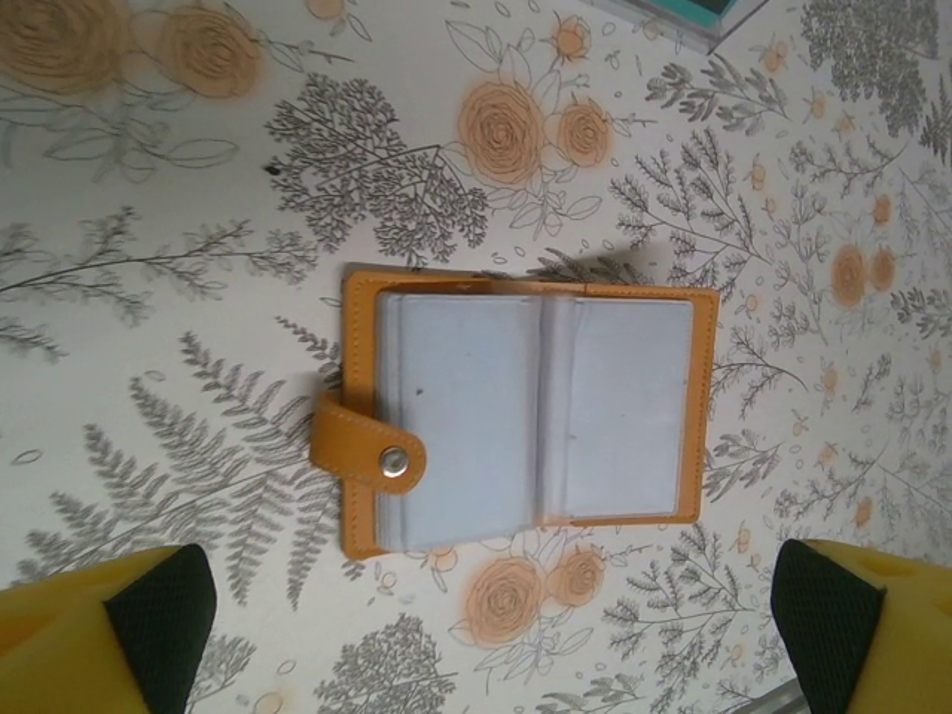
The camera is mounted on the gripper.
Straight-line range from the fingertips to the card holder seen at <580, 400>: 6 inches.
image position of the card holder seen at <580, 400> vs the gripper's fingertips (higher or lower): Higher.
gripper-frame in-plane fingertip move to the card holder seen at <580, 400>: 2 inches right, 2 inches down.
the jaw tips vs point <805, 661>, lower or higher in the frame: Higher.
